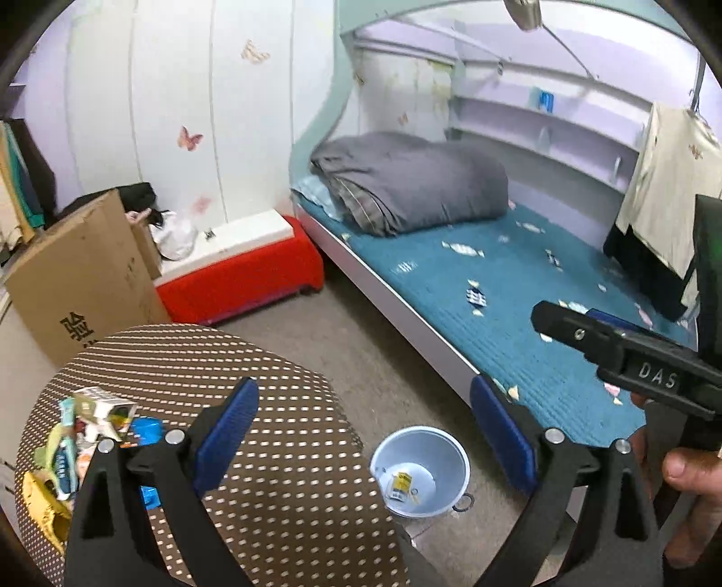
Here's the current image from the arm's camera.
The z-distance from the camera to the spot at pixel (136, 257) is 74 centimetres.
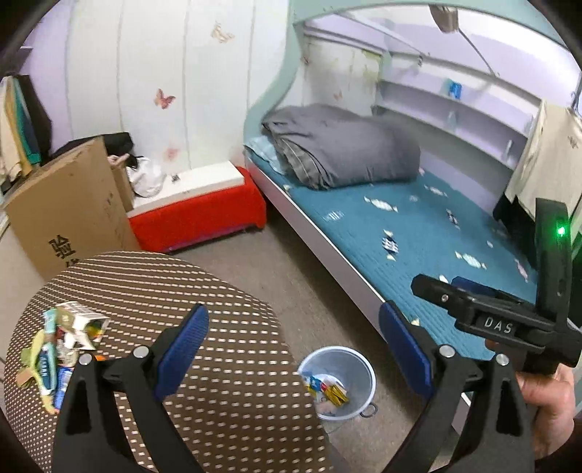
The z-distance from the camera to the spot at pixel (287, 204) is 106 centimetres.
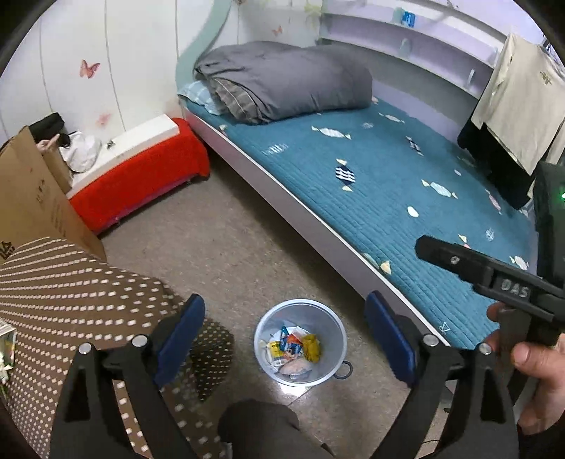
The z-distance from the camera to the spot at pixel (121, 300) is 13 centimetres.
